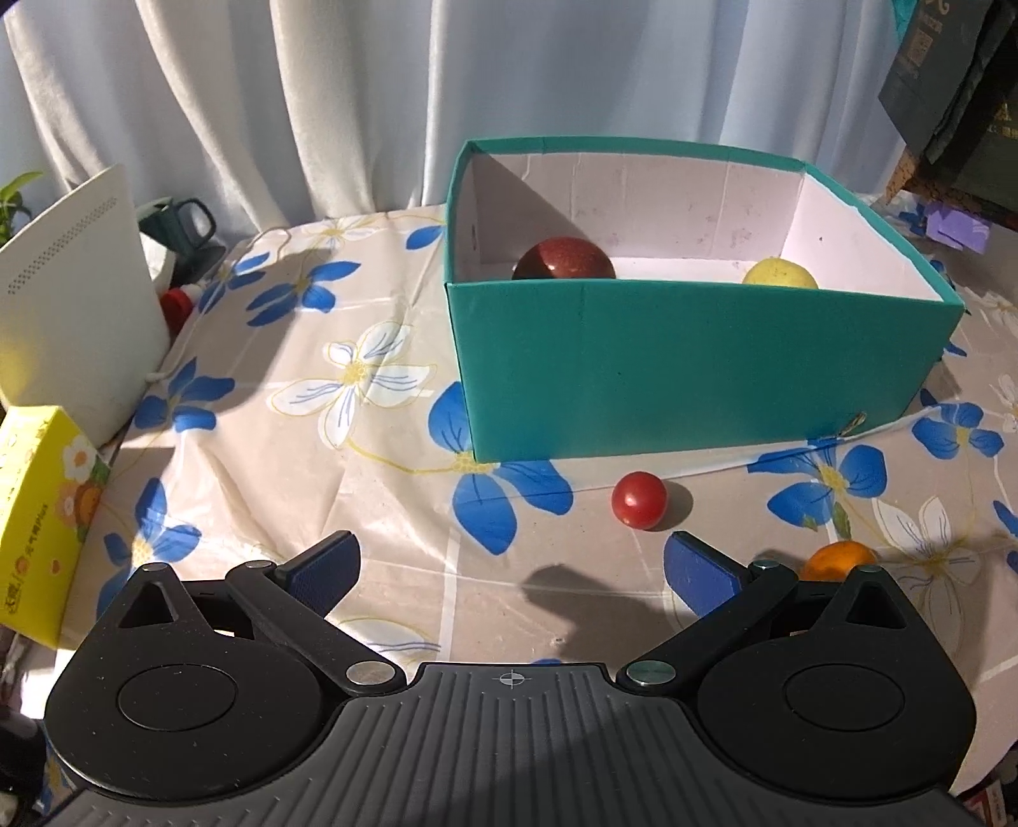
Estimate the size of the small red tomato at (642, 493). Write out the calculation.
True size ~ 2.6 cm
Opposite edges: (627, 525), (652, 474)
Size in the image = sqrt((652 - 627)**2 + (525 - 474)**2) = 57 px
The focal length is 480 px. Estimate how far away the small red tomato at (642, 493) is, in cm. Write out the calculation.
Distance = focal length * true size / size in the image = 480 * 2.6 / 57 = 21.9 cm
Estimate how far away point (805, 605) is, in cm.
7.7
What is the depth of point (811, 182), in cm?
29.9
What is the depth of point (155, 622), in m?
0.070
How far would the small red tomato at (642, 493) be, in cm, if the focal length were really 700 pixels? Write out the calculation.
Distance = focal length * true size / size in the image = 700 * 2.6 / 57 = 31.9 cm
